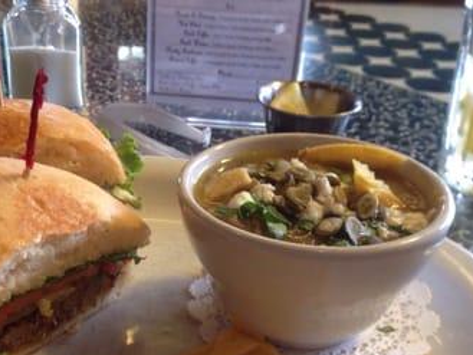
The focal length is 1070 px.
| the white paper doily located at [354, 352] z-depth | 43.2 cm |
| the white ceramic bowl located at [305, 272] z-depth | 39.1 cm |
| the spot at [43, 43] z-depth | 62.4 cm |
